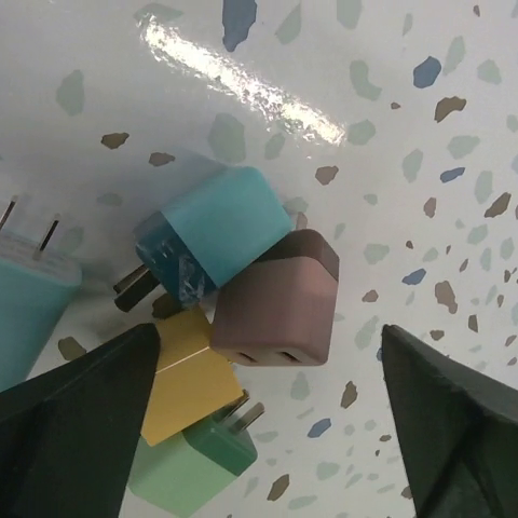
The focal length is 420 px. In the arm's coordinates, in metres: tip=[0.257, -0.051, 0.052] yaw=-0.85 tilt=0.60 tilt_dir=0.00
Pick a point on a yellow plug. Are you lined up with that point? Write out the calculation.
Yellow plug: pixel (194, 383)
Where the gripper would land if lowered vertically: (268, 331)
Gap right in the picture: about -0.025 m
Gap up in the picture: about -0.025 m
Picture right, in the arm's axes = (cos(yaw), sin(yaw)) = (cos(-0.85), sin(-0.85)) = (0.660, -0.751)
Picture up, in the arm's axes = (-sin(yaw), cos(yaw)) = (0.751, 0.660)
Move = gap right * picture right + gap up * picture up = -0.025 * (0.660, -0.751) + (-0.025) * (0.751, 0.660) = (-0.035, 0.002) m
New position = tip + move = (0.257, -0.051) + (-0.035, 0.002) = (0.222, -0.049) m
Length of the move = sqrt((-0.035)^2 + 0.002^2) = 0.035 m
Lined up (within 0.02 m)? 0.035 >= 0.02, so no
